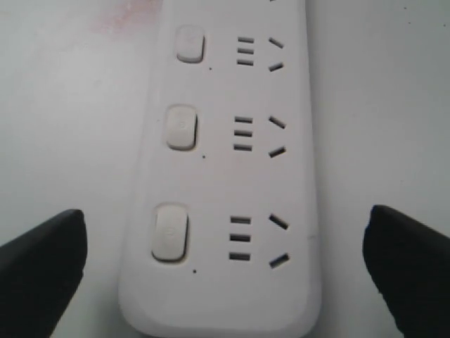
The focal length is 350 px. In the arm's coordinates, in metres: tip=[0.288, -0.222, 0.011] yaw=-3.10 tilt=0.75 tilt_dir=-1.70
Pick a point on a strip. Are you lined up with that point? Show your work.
Strip: at (232, 177)
Going straight down, the gripper lands at: (228, 246)
Offset right in the picture: about 0.002 m
Offset up in the picture: about 0.026 m
Picture right, in the arm's axes = (cos(yaw), sin(yaw)) = (cos(-3.10), sin(-3.10)) = (-0.999, -0.042)
Picture up, in the arm's axes = (-sin(yaw), cos(yaw)) = (0.042, -0.999)
Move = offset right * picture right + offset up * picture up = 0.002 * (-0.999, -0.042) + 0.026 * (0.042, -0.999) = (-0.001, -0.026) m
Target = tip + move = (0.288, -0.222) + (-0.001, -0.026) = (0.287, -0.248) m
Length of the move = sqrt((-0.001)^2 + (-0.026)^2) = 0.026 m
Lined up (within 0.02 m)? 0.026 >= 0.02, so no
